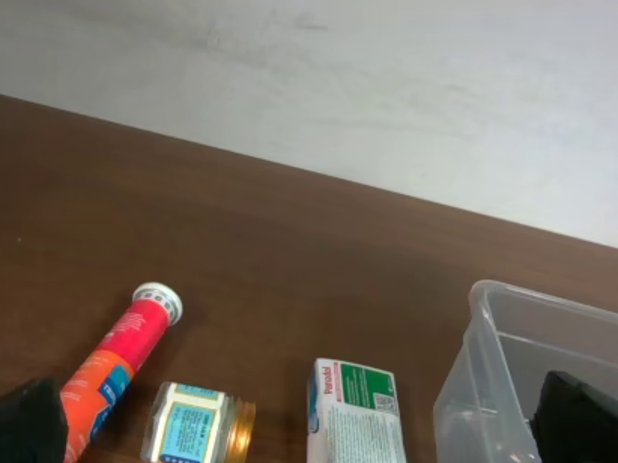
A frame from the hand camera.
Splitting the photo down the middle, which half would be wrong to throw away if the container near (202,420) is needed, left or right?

left

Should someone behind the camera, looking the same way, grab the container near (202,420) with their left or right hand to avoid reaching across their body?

left

